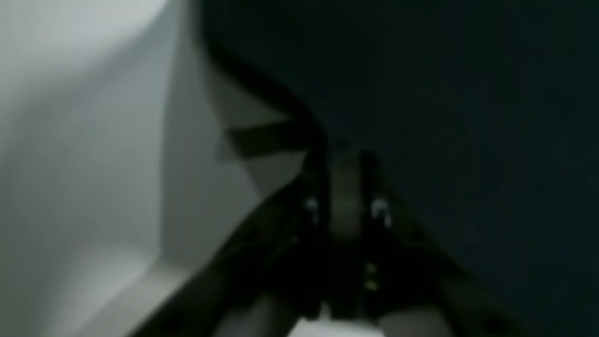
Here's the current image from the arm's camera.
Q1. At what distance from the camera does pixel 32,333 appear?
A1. Roughly 0.149m.

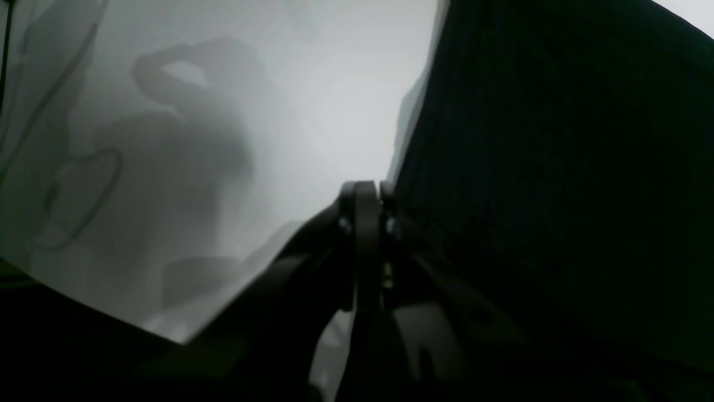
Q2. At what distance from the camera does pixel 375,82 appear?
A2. Roughly 0.204m.

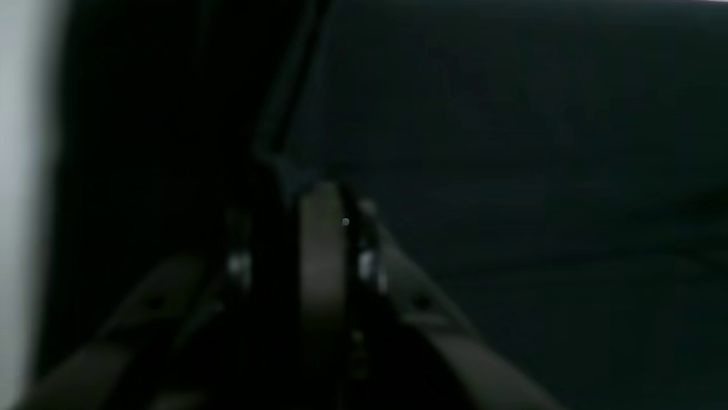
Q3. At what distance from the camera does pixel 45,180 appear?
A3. Roughly 0.161m.

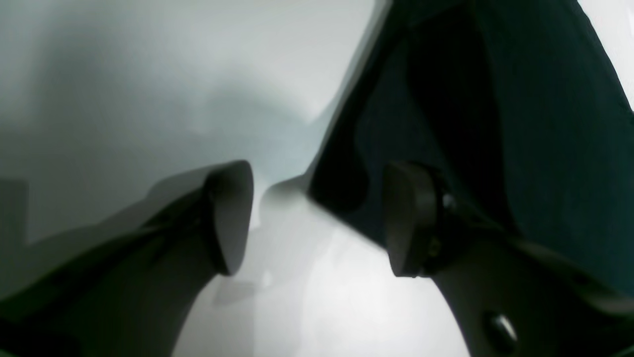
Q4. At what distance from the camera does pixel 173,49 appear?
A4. Roughly 0.109m.

